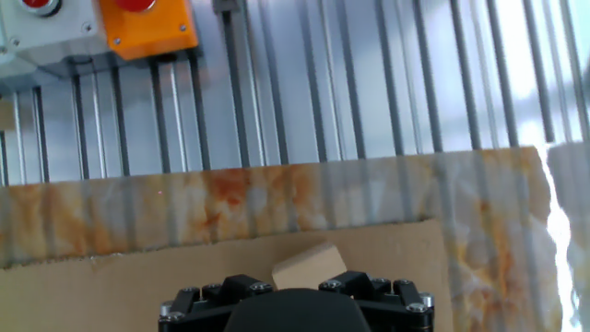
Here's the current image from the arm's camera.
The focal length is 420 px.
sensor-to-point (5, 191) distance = 41.4cm
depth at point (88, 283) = 40.7cm
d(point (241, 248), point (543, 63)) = 37.3cm
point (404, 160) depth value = 43.2cm
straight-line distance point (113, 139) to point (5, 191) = 11.6cm
